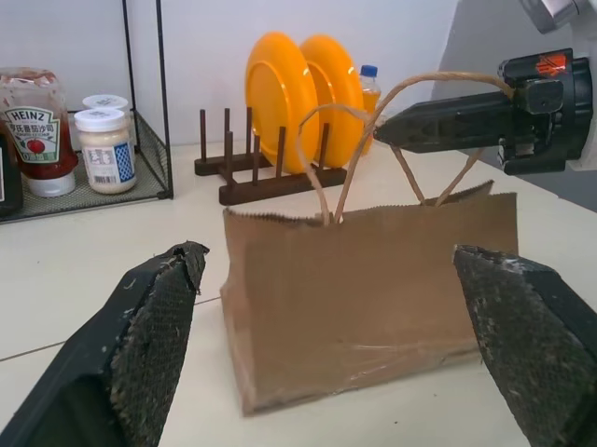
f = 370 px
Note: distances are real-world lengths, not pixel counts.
point-to-point distance the point at [209, 347]–the point at [465, 29]:
82.4 cm
the point at [269, 104] depth value:
48.8 cm
greater camera distance (the point at [209, 347], the point at [465, 29]):
The point at [465, 29]
depth to the point at [20, 371]:
25.7 cm
camera depth of the point at [551, 271]:
7.5 cm
camera range to the point at [565, 412]:
6.2 cm
the point at [114, 40] z distance from camera:
52.0 cm
